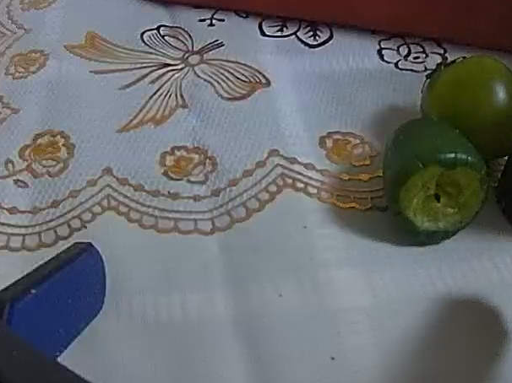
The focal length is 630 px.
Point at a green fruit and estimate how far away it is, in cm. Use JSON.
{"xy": [436, 178], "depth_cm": 16.5}
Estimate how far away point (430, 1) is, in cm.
25.1
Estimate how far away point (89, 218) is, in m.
0.167
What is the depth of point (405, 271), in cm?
16.4
